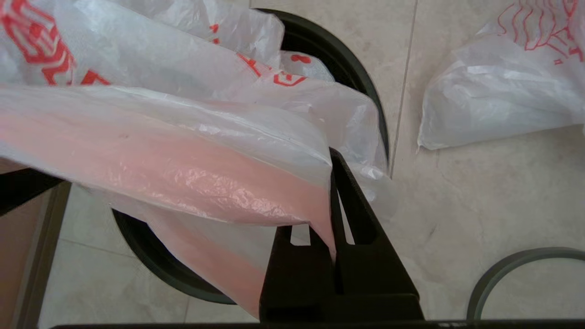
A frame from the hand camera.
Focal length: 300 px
[INFO] distance from camera to the point at (x=452, y=165): 18.3 inches
[INFO] the point at (x=463, y=105) distance from the point at (x=52, y=295): 31.6 inches
[INFO] the point at (x=473, y=283) depth (from camera): 17.2 inches
[INFO] the point at (x=28, y=244) observed depth: 21.9 inches
